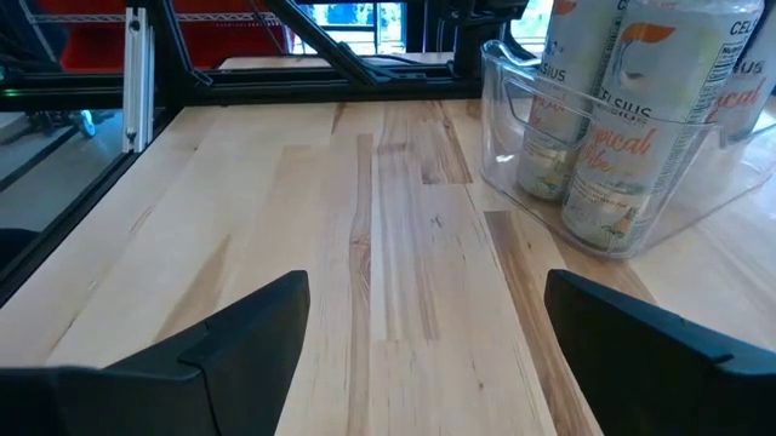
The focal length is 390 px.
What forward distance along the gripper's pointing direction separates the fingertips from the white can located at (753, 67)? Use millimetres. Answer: 127
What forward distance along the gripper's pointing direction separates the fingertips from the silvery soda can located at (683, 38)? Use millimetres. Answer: 105
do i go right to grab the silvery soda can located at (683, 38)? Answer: yes
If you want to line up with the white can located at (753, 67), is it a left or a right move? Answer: right
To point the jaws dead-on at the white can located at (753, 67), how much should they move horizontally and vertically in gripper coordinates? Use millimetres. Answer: right 180, up 58
